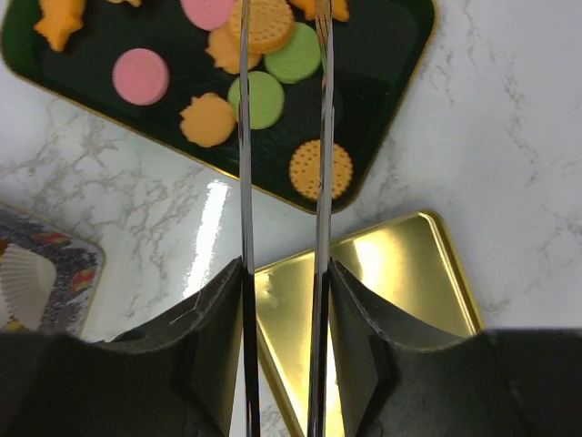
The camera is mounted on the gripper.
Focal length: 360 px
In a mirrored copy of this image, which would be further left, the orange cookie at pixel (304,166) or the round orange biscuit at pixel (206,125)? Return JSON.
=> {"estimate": "the orange cookie"}
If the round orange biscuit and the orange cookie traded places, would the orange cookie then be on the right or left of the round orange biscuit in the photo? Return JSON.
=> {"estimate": "left"}
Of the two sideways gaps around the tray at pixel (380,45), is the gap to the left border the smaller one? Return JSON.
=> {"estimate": "no"}
